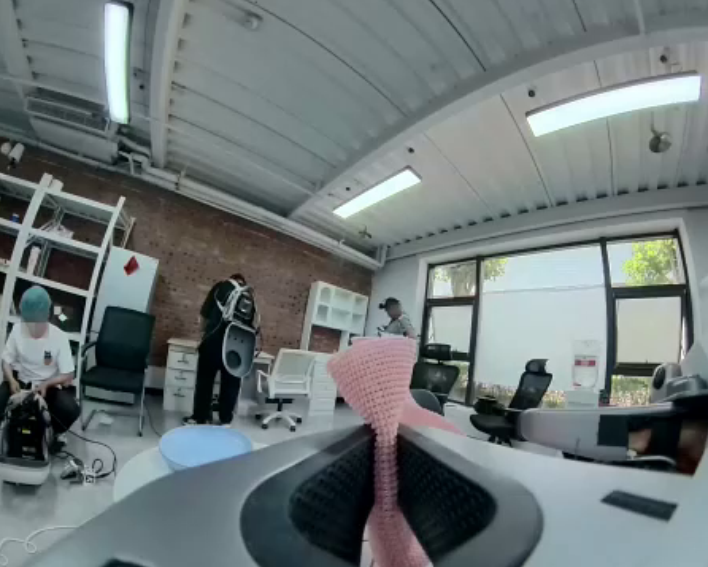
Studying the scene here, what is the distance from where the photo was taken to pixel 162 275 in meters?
2.580

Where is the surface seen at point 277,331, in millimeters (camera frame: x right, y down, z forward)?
(-1110, 670, 3355)

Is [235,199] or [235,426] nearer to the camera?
[235,426]

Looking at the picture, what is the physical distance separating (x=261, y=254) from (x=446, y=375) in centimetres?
286.7

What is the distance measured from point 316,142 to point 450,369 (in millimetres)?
2596

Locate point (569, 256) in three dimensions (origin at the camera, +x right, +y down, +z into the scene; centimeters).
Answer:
(256.7, -38.5, 225.6)

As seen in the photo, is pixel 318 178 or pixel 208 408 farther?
pixel 318 178

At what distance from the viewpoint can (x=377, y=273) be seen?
4.464 meters

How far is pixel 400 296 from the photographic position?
384.0 cm

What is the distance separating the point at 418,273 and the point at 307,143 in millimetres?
2414

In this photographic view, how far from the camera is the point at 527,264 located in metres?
2.654

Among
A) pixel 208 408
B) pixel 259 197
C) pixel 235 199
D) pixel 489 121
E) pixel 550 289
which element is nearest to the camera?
pixel 489 121

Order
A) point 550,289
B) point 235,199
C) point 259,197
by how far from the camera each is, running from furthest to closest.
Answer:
point 259,197
point 235,199
point 550,289

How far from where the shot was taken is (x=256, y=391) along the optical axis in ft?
8.723

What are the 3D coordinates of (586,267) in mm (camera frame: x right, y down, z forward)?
(2667, -248, 2065)

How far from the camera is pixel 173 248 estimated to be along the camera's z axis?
269.0 cm

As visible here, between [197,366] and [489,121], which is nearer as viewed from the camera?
[489,121]

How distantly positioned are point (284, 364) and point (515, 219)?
123.69 inches

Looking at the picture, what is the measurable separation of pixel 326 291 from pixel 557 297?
123.27 inches

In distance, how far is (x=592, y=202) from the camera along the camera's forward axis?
5.952 feet

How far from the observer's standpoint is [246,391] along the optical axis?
257.1cm

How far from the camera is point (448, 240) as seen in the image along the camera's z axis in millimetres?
3277

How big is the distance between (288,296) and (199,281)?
1.233 meters
